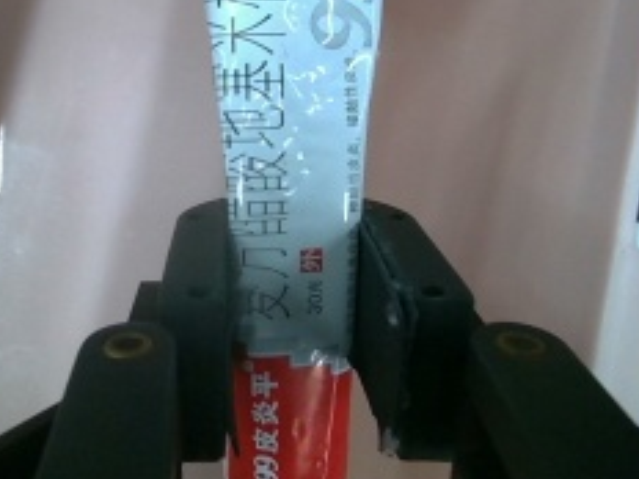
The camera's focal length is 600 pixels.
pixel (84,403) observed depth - 6 centimetres.
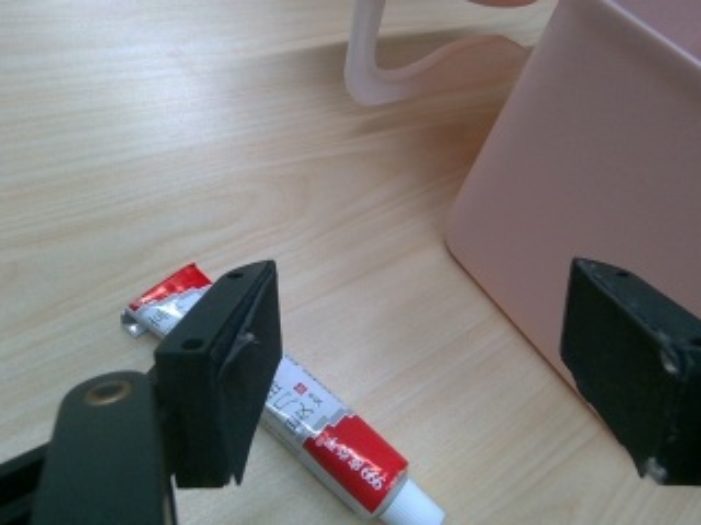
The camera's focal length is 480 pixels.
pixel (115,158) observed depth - 22 centimetres.
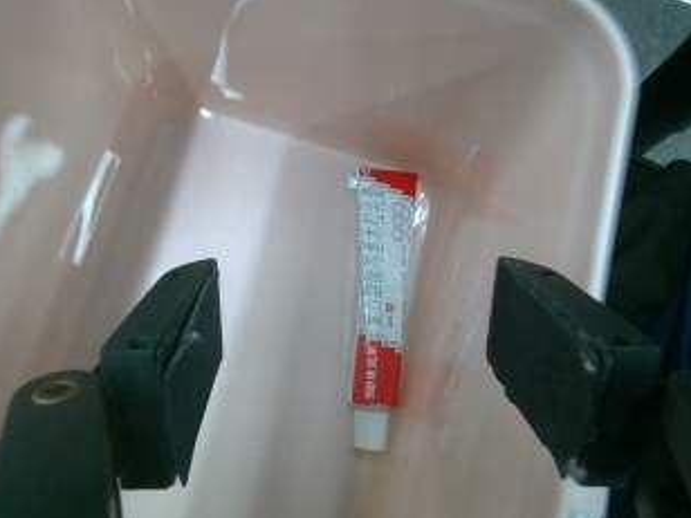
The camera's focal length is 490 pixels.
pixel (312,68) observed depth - 19 centimetres.
